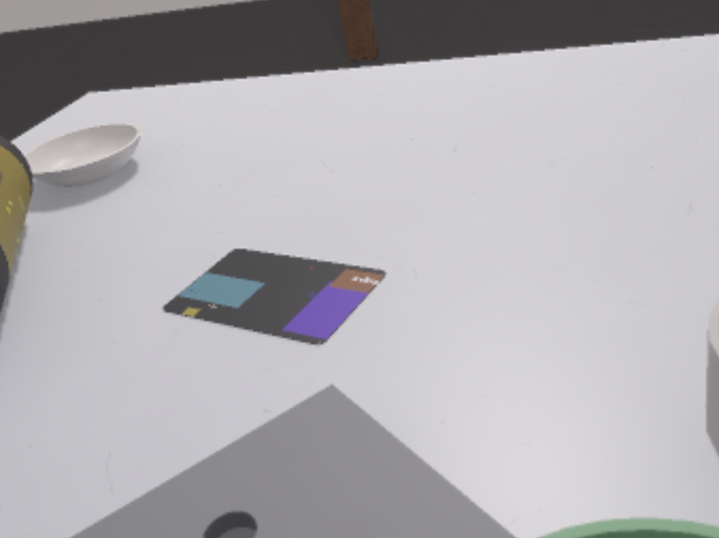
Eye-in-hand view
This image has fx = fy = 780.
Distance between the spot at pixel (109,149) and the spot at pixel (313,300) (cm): 26.7
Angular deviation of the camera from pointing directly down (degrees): 60
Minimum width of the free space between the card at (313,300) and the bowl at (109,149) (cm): 14.3
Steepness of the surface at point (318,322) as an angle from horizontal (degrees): 0
